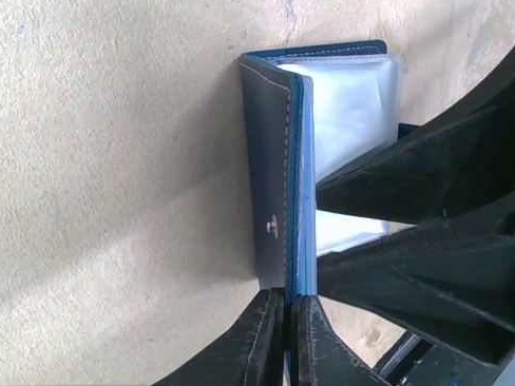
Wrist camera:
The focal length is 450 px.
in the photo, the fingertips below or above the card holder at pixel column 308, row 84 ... below
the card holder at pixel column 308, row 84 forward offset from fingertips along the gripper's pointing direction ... 1.4 inches
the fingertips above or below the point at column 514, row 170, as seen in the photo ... below
